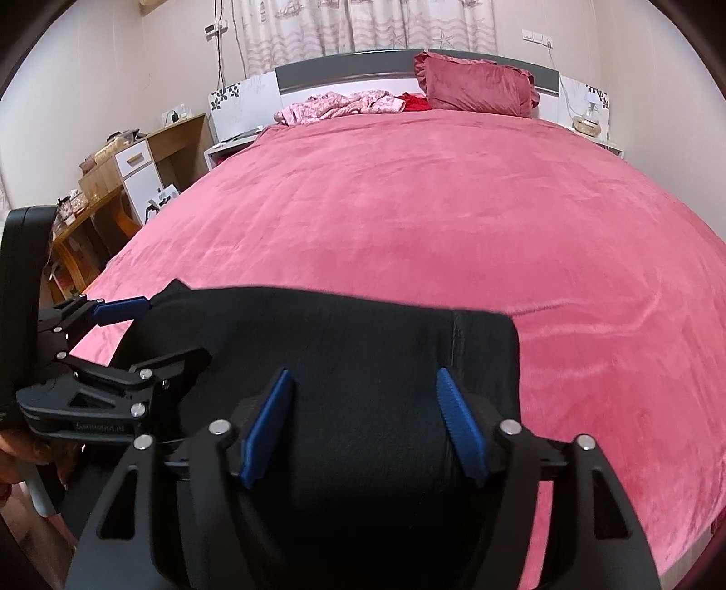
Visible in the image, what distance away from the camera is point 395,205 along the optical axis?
1.017ft

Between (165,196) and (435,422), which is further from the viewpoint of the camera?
(165,196)

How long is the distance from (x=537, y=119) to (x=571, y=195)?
1467mm

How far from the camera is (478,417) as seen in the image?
80 mm

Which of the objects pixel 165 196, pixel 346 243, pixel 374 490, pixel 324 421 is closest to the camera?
pixel 374 490

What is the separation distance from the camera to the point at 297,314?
0.536 ft

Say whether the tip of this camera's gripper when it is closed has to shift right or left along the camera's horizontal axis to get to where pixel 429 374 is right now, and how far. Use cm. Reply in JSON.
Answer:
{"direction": "right", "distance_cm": 3.1}

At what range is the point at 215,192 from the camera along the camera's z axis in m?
0.482

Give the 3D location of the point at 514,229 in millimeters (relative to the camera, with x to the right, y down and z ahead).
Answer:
(162, -79, 257)

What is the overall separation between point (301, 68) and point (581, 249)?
5.957 feet

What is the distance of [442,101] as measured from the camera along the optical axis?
1203mm

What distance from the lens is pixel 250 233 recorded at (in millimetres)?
310

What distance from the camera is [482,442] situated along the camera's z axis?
0.069 metres

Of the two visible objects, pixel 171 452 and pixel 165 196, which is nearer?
pixel 171 452

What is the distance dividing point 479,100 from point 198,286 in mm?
1644

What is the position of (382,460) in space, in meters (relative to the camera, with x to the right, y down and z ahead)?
(0.008, 0.064, 0.099)

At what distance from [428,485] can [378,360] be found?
0.067m

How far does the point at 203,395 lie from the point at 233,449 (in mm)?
75

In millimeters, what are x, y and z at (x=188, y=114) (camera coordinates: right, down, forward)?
(-1335, -1448, 1428)

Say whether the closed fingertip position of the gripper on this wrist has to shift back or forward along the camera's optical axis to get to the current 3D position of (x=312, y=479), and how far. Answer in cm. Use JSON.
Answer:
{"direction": "back", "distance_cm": 3.6}

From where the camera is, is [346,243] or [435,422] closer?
[435,422]

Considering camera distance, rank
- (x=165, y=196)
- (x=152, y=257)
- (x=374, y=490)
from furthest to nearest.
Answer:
(x=165, y=196), (x=152, y=257), (x=374, y=490)

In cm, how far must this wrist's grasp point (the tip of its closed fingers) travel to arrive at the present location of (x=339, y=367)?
1.6

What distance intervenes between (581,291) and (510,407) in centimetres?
14.9

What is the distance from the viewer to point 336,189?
1.204 ft

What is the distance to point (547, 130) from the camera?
848 millimetres

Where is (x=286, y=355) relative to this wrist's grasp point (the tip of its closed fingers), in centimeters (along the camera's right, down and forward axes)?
(-4.3, -0.8, 1.6)
